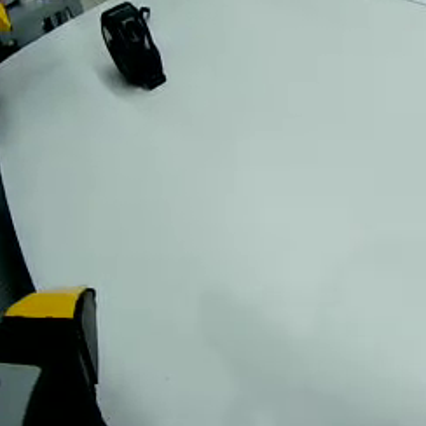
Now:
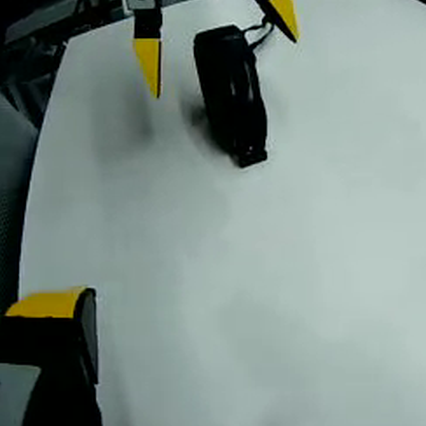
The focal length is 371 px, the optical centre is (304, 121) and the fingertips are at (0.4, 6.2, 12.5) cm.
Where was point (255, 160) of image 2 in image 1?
[158, 81]
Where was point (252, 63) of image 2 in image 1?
[143, 21]
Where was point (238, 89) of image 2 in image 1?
[137, 37]
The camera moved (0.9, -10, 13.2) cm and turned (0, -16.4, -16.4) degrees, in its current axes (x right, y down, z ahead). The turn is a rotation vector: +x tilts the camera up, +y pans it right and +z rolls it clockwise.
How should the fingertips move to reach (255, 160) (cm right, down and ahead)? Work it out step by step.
Match in image 1: (158, 81)
Lens distortion: large, but it has little effect on this depth
Without the rotation = (158, 81) rotated by (0, 16.4, 16.4) degrees = (285, 61)
Parallax in y = 61 - 160 = -99 px
Pixels from centre = 61 - 121 = -60 px
Depth = (focal length × move down - pixels from centre × move ahead) / parallax = (371 × (-10) - (-60) × 13.2) / (-99) = (-3710 - (-792)) / (-99) = -2918 / (-99) = 29.5 cm
Right of the camera = (x - centre x) × depth / focal length = (255 - 304) × 29.5 / 371 = -3.9 cm
Down from the camera = (y - centre y) × depth / focal length = (160 - 121) × 29.5 / 371 = 3.1 cm
Offset = (right, down, depth) - fingertips = (-3.9, 3.1, 29.5) - (0.4, 6.2, 12.5) = (-4.3, -3.1, 17.0) cm
Between the fingers? no
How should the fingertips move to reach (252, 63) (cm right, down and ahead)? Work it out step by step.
Match in image 1: (143, 21)
Lens distortion: too large to triangulate
Depth by eye ≈ 27.8 cm
Right of the camera = (x - centre x) × depth / focal length = (252 - 304) × 27.8 / 371 = -3.9 cm
Down from the camera = (y - centre y) × depth / focal length = (63 - 121) × 27.8 / 371 = -4.3 cm
Offset = (right, down, depth) - fingertips = (-3.9, -4.3, 27.8) - (0.4, 6.2, 12.5) = (-4.3, -10.5, 15.3) cm
Between the fingers? no
